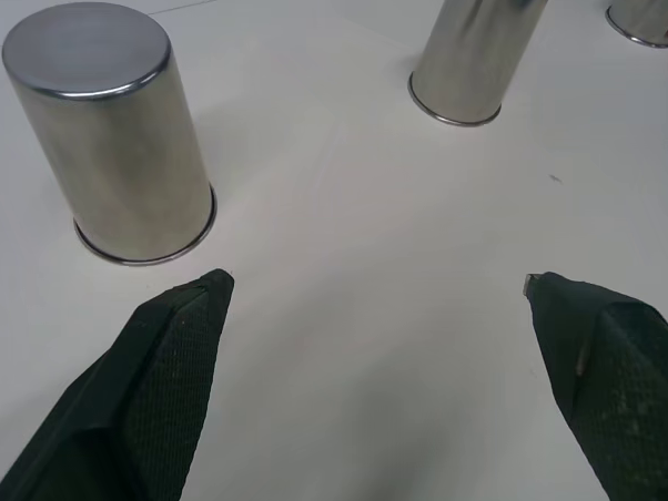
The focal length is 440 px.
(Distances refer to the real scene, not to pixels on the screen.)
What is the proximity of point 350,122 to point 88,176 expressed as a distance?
14.3 centimetres

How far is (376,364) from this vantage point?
0.163m

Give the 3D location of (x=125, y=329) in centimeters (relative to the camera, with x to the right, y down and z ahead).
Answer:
(-3.4, 1.3, 7.1)

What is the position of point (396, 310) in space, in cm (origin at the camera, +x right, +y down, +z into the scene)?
(2.6, 2.5, 17.9)

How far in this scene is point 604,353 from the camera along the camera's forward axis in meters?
0.069

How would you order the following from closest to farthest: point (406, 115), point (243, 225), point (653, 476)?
point (653, 476) < point (243, 225) < point (406, 115)

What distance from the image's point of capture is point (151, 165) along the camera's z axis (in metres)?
0.157

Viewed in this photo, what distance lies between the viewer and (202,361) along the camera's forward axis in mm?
84

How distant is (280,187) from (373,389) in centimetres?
11.0

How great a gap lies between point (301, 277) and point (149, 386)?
0.428 feet

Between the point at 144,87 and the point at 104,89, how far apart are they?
11 mm

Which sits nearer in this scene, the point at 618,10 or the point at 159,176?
the point at 159,176

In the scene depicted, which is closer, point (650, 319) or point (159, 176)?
point (650, 319)

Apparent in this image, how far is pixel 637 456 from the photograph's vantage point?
6.3 cm

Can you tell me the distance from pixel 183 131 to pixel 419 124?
144 millimetres

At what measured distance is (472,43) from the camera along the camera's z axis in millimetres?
231

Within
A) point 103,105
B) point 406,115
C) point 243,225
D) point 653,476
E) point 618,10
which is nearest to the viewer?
point 653,476

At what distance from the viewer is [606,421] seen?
0.228 ft

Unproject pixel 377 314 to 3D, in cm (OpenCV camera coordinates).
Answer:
(1.8, 2.6, 17.9)

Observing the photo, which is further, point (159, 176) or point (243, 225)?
point (243, 225)

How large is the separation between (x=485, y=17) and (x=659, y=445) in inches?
8.66

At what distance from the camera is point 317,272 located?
19.5 cm

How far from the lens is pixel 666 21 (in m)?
0.332
